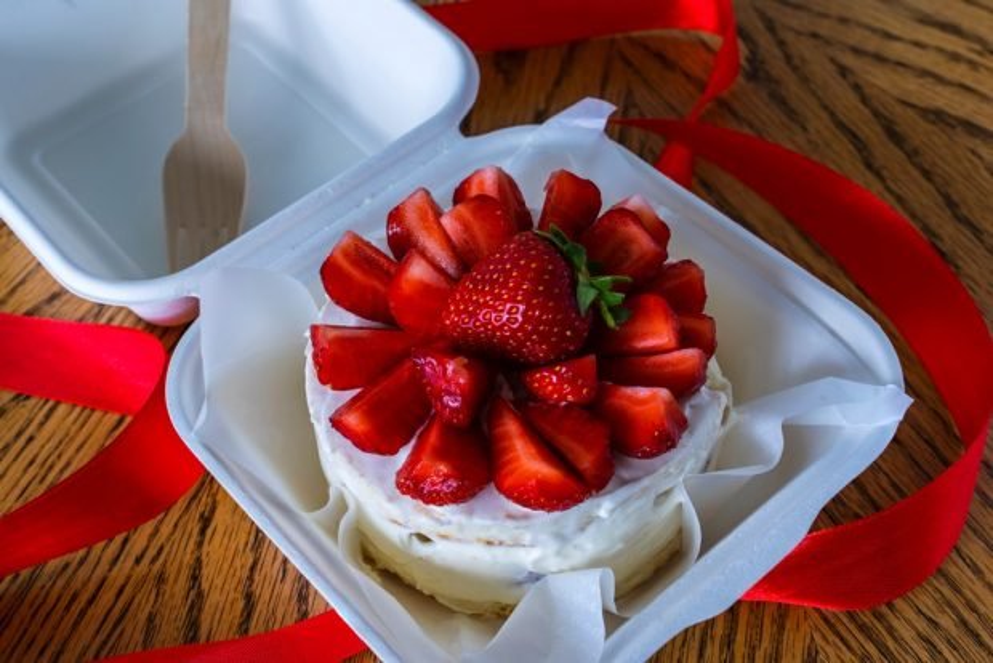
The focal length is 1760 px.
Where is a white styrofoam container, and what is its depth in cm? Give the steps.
Position in the image: (750, 357)
Opposite edges: (173, 409), (897, 377)
Apparent size = √((897 − 173)² + (409 − 377)²) = 725 px
Actual size ≈ 19.4 cm
Depth = focal length × actual size / apparent size = 1760 × 19.4 / 725 = 47.1 cm
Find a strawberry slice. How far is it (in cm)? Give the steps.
Position in the image: (529, 465)
Opposite edges: (489, 413), (564, 508)
Apparent size = √((564 − 489)² + (508 − 413)²) = 121 px
Actual size ≈ 2.9 cm
Depth = focal length × actual size / apparent size = 1760 × 2.9 / 121 = 42.2 cm
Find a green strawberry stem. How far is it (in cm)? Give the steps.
Position in the image: (590, 282)
Opposite edges: (550, 229), (623, 322)
Apparent size = √((623 − 550)² + (322 − 229)²) = 118 px
Actual size ≈ 2.9 cm
Depth = focal length × actual size / apparent size = 1760 × 2.9 / 118 = 43.3 cm
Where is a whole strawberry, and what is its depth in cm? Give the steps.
Position in the image: (527, 300)
Opposite edges: (442, 325), (615, 277)
Apparent size = √((615 − 442)² + (325 − 277)²) = 180 px
Actual size ≈ 4.3 cm
Depth = focal length × actual size / apparent size = 1760 × 4.3 / 180 = 42.0 cm
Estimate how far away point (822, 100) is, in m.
0.60
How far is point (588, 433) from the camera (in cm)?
42.2
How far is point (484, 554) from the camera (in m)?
0.43
